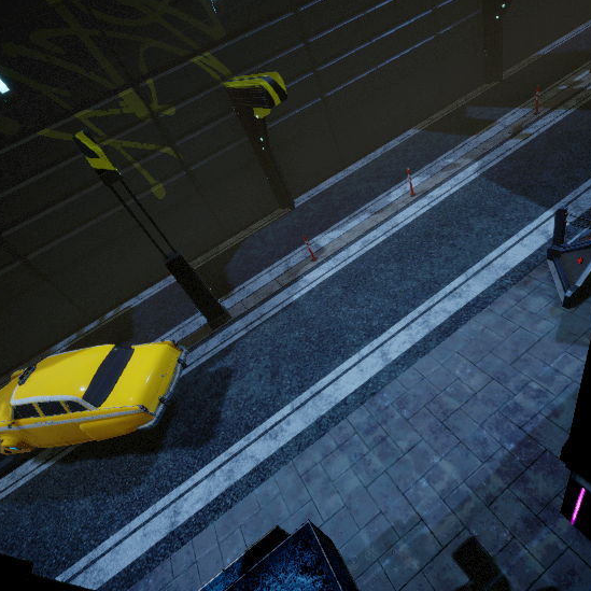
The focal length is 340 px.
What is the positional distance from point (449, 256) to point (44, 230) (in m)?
12.4

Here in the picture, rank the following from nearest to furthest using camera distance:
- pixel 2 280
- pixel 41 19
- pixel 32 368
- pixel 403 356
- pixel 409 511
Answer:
pixel 409 511 → pixel 403 356 → pixel 32 368 → pixel 41 19 → pixel 2 280

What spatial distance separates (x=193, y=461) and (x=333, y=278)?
560 cm

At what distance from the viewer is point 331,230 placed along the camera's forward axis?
38.4ft

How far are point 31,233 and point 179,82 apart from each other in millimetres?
6707

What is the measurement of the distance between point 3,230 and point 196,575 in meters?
11.3

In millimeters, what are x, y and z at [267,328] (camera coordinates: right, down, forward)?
(-720, 875, 9367)

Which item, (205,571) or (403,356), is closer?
(205,571)

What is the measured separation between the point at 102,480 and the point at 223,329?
4301 millimetres

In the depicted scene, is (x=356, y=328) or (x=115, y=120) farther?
(x=115, y=120)

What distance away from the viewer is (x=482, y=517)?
4798mm

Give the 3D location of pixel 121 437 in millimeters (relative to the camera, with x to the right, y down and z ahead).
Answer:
(-4123, 3363, 8615)

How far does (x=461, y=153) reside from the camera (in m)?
12.2

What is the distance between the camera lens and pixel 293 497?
602 cm

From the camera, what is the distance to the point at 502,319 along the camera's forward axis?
680 cm

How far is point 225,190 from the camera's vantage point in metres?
13.4

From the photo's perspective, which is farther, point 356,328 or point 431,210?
point 431,210

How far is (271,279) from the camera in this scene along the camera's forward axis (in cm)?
1103

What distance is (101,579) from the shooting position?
20.9 feet

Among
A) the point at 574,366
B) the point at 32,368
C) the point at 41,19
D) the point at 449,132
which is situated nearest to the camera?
the point at 574,366

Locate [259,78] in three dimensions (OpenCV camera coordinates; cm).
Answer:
(-93, -585, 905)

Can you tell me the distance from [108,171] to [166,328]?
208 inches

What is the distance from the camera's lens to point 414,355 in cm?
701
